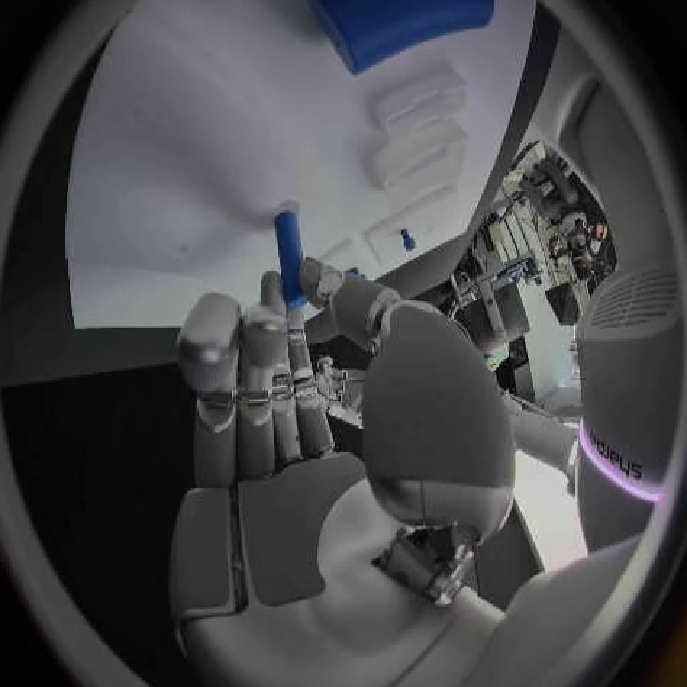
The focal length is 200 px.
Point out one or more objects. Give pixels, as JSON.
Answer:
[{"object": "peg", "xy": [290, 260]}]

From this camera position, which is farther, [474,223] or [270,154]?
[474,223]

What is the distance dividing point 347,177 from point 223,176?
0.084 m

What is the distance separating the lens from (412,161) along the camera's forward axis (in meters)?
0.122

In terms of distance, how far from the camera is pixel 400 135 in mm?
99

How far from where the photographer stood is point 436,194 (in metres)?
0.167

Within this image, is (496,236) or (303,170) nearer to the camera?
(303,170)

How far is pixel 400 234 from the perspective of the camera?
0.220 meters

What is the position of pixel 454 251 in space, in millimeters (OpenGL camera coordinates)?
(251, 166, -382)

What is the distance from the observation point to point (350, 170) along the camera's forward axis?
11.7 cm

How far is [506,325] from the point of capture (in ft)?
3.694

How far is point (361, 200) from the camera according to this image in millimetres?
151

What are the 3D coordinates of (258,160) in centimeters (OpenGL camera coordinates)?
(-4.6, 8.1, -8.2)

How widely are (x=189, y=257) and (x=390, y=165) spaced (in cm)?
16.1

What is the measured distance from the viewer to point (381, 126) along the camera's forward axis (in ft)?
0.297

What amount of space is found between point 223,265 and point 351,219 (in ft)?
0.396

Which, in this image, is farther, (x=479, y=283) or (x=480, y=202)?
(x=479, y=283)

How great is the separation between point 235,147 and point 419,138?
0.120m
